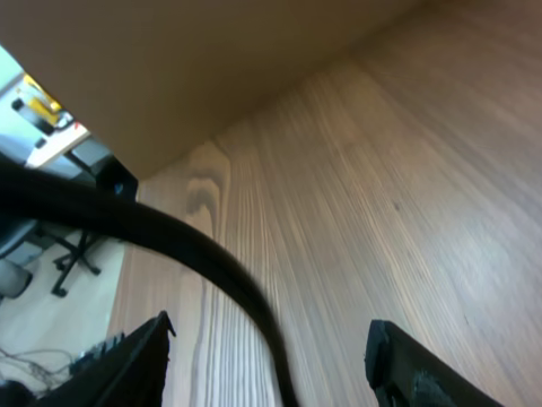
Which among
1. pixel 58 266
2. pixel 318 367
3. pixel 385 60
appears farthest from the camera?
pixel 58 266

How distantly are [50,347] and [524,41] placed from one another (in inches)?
96.50

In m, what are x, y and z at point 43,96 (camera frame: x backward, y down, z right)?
(-2.060, -0.604, -1.287)

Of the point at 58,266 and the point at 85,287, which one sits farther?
the point at 58,266

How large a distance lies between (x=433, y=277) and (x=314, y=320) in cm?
12.2

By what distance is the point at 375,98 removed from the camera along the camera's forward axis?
0.542 meters

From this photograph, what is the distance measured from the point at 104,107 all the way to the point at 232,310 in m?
0.473

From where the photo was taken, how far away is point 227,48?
0.646m

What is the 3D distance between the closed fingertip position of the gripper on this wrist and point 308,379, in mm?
275

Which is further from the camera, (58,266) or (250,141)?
(58,266)

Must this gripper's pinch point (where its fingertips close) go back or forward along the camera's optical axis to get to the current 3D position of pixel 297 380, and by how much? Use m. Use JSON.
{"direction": "forward", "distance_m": 0.248}

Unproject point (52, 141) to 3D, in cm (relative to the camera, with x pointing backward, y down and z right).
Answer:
(-194.3, -32.8, -116.4)

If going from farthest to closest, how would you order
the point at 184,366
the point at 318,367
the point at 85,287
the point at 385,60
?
the point at 85,287 > the point at 385,60 > the point at 184,366 > the point at 318,367

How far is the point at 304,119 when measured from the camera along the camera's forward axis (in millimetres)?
611

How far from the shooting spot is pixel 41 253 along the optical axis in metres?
2.893

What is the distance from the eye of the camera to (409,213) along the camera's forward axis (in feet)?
1.276

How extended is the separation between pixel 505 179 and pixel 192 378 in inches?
15.31

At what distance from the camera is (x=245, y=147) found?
65.8 cm

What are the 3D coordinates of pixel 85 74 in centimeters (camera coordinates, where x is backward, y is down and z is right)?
(-64.0, -22.7, -32.6)

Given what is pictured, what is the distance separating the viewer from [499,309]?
28.9 cm

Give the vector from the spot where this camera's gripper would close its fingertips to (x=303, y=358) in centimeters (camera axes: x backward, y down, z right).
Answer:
(-25.7, 11.5, 3.1)

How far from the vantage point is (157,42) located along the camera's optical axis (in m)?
0.624

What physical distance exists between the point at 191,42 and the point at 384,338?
0.649 meters

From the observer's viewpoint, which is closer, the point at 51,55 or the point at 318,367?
the point at 318,367

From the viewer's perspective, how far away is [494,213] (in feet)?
1.114

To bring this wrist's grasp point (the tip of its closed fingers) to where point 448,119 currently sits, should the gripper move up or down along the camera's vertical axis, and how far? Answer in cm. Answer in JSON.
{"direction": "up", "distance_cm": 13.7}

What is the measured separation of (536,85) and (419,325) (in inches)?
11.91
